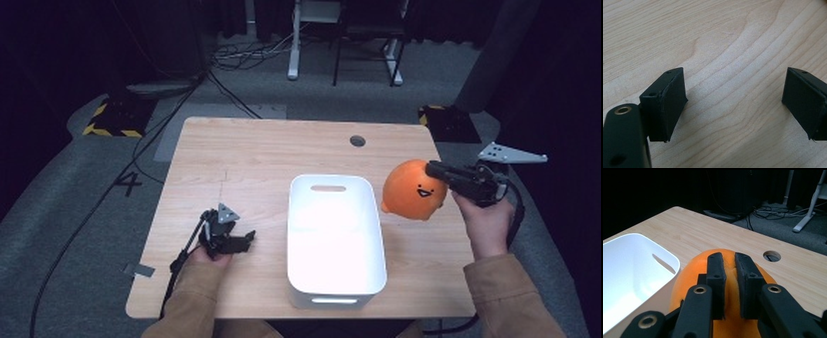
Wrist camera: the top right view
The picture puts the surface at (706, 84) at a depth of 11.0 cm.
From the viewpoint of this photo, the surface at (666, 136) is 7.4 cm away.
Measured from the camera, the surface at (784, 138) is 9.2 cm away.
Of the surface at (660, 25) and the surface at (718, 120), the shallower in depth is the surface at (718, 120).
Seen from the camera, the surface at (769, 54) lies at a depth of 11.9 cm.
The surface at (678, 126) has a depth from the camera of 9.9 cm.
